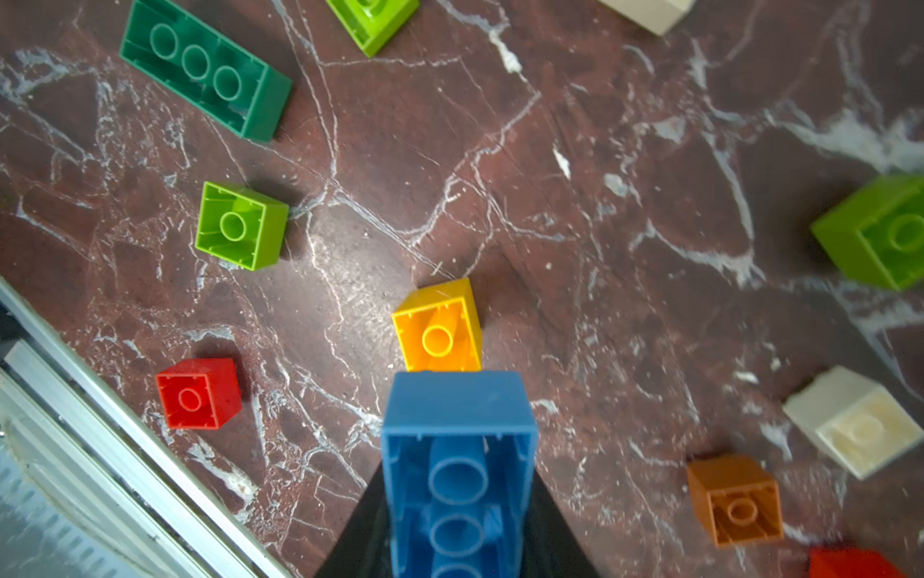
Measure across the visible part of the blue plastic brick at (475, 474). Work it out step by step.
True size ≈ 3.2 cm
Edge pixels: (384, 474), (532, 474)
Size in the image = 532 - 384 = 148 px
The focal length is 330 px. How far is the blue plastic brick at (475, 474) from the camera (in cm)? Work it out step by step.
Distance from the camera = focal length × true size / size in the image = 330 × 3.2 / 148 = 7.1 cm
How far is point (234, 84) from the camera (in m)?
0.148
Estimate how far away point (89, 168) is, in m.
0.182
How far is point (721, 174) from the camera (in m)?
0.152
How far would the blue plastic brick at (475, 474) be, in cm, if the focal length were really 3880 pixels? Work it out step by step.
Distance from the camera = focal length × true size / size in the image = 3880 × 3.2 / 148 = 83.9 cm
